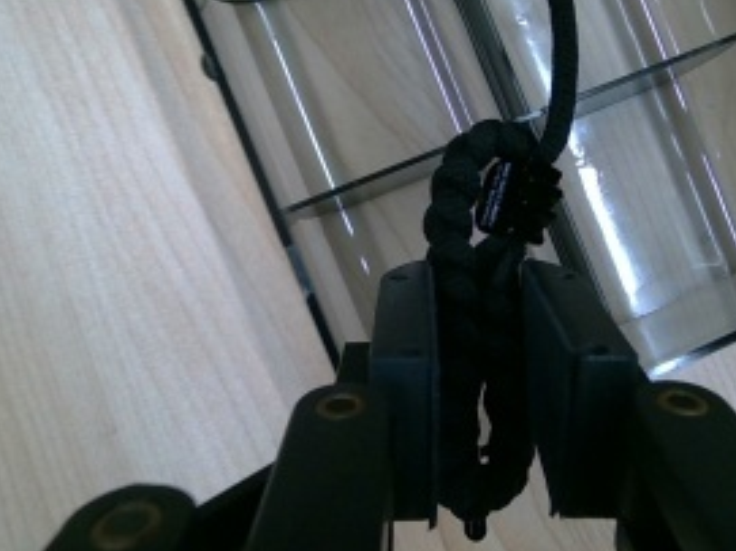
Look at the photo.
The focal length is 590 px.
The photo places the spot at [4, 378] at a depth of 0.161 metres.
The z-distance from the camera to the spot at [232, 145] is 0.161 metres.
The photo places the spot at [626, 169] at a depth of 0.162 metres.
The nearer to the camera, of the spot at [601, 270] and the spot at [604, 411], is the spot at [604, 411].
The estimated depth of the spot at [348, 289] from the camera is 0.161 metres.
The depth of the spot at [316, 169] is 0.161 metres.
